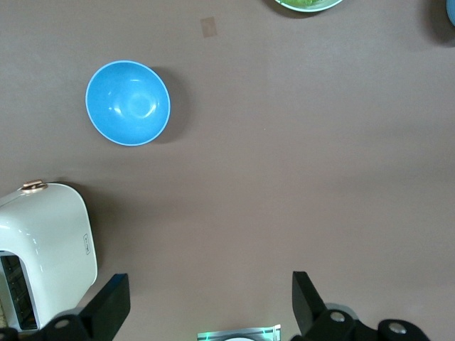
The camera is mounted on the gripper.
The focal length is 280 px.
Input: what is distance of the blue bowl at 126,96 to the camera
Report lengths in centimetres. No need to be exact.
Output: roughly 48 cm
Input: Can you estimate how wide the blue bowl at 126,96 actually is in centimetres? No need to be exact.
Output: roughly 13 cm
Input: Work out how far the white toaster at 47,257 is from the blue bowl at 126,96. Report lengths in centimetres. No need to be exact.
Output: roughly 29 cm
